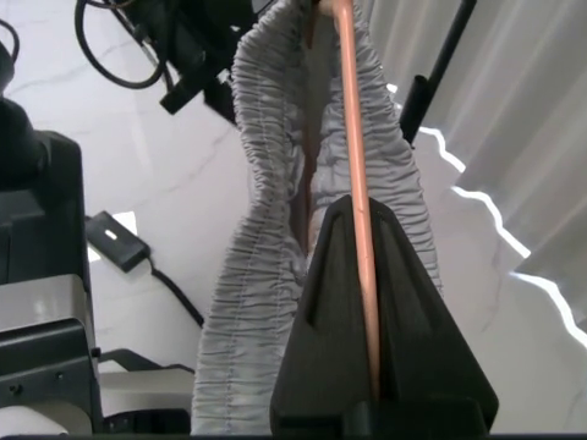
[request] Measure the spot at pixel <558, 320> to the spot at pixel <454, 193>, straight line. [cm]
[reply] about 58.0 centimetres
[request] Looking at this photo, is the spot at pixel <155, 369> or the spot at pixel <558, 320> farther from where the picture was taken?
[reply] the spot at pixel <558, 320>
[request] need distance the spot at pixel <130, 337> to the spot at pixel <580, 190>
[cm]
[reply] about 137.3 centimetres
